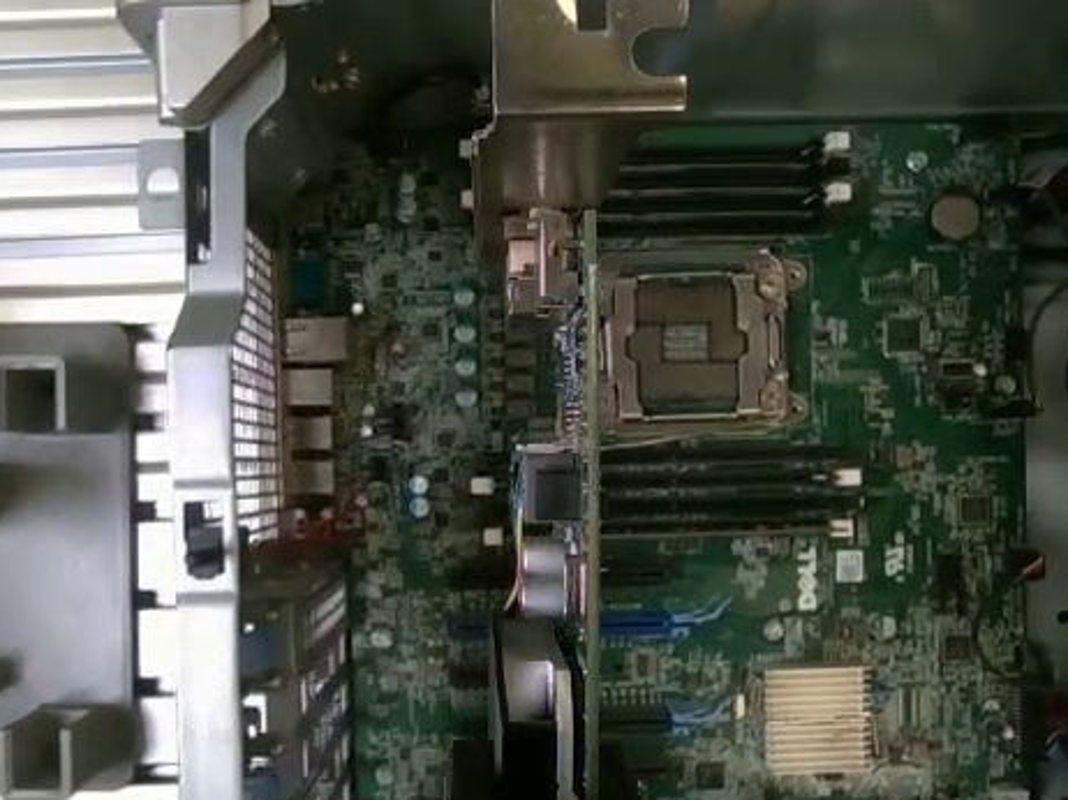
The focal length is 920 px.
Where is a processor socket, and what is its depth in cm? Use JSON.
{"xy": [694, 341], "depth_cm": 37.8}
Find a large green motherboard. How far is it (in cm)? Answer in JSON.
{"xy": [819, 683], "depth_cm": 37.9}
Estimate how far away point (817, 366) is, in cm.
37.9
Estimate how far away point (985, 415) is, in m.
0.380
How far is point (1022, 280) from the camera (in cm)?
37.8
